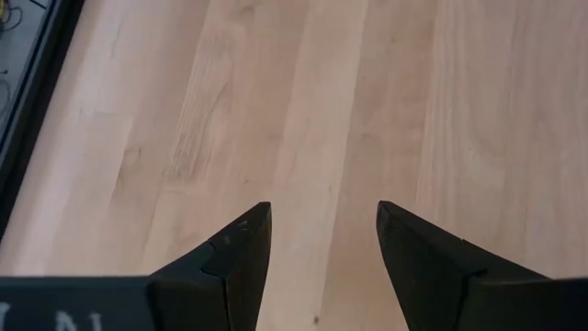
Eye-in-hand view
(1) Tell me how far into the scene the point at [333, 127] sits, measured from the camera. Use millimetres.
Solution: 203 mm or so.
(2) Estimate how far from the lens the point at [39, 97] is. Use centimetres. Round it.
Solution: Approximately 28 cm.
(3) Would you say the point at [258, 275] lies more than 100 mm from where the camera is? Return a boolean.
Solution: false
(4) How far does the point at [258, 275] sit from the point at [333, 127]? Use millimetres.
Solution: Around 136 mm.
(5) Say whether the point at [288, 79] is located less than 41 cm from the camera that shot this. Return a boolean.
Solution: true
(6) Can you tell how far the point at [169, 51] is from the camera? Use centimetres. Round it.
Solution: About 26 cm.
